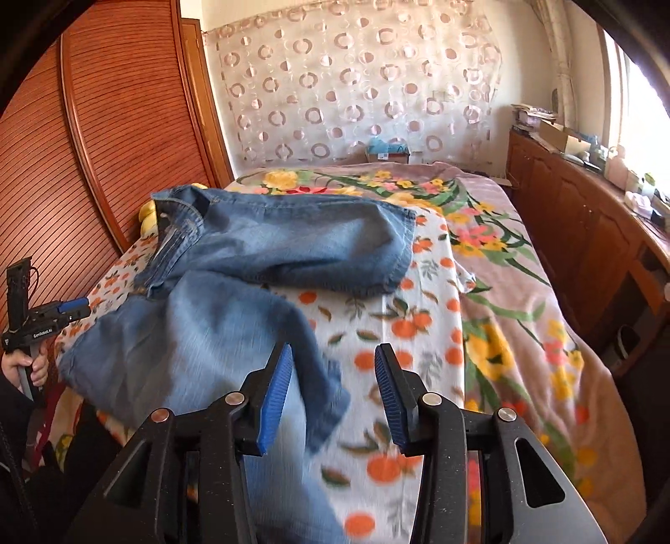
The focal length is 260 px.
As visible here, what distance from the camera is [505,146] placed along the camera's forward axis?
4.790ft

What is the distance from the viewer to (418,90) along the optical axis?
1.379 metres

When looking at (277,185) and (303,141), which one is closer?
(277,185)

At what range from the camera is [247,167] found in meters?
2.089

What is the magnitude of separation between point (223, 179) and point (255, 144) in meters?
0.785

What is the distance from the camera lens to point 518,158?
1.349 metres

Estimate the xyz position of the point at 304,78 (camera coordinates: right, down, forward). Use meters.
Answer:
(-0.210, -1.525, 1.459)

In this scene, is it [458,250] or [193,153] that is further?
[193,153]

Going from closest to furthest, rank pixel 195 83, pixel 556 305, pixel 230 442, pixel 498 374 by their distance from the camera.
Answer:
pixel 230 442
pixel 498 374
pixel 556 305
pixel 195 83

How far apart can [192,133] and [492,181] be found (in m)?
1.566

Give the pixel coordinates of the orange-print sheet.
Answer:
(423, 330)

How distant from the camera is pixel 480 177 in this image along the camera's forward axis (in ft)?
3.787

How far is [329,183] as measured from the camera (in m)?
1.190

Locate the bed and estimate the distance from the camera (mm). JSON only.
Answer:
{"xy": [524, 301], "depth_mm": 572}

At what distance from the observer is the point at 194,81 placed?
34.85 inches

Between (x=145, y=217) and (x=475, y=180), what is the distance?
59.07 inches

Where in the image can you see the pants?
(268, 259)

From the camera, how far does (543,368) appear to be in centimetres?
42.4

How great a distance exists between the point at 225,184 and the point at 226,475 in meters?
1.719

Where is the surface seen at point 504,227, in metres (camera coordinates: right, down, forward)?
(0.653, -0.226, 0.824)
